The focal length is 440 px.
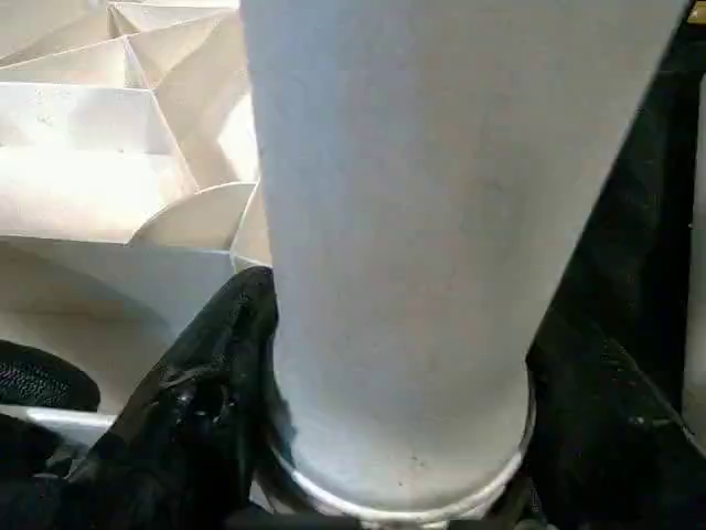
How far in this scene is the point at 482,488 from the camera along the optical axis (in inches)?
3.02

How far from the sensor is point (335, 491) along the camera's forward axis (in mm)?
77

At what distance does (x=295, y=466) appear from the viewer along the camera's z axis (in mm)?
80

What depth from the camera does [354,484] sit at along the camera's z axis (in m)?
0.076

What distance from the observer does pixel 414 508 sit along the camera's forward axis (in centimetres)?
7.6

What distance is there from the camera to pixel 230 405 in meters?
0.073

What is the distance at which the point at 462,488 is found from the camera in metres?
0.076
